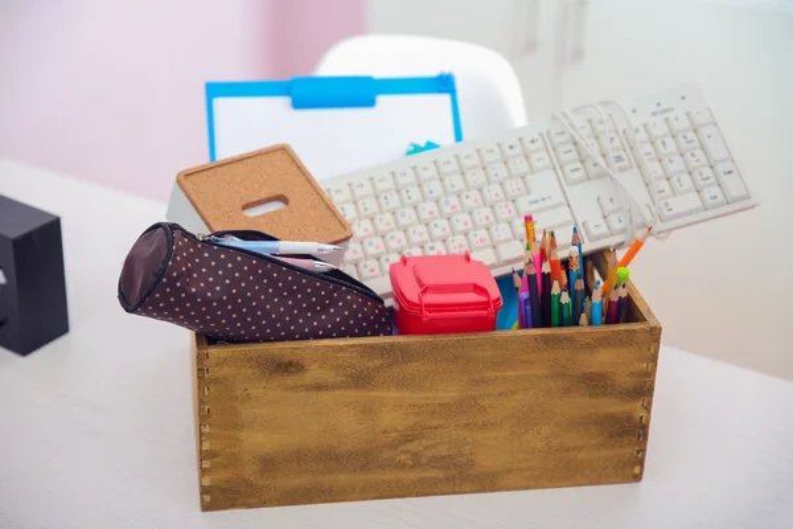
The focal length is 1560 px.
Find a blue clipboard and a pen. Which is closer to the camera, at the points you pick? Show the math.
Blue clipboard: at (328, 97), depth ≈ 139.4 cm
Pen: at (279, 246), depth ≈ 108.4 cm
Compare the depths: 108.4 < 139.4
Answer: pen
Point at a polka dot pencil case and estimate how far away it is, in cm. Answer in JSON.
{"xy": [242, 291], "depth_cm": 102.1}
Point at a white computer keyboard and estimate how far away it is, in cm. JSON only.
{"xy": [541, 188], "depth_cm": 124.9}
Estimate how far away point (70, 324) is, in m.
1.278
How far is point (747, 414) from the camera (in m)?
1.179
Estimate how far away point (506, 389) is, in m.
1.070
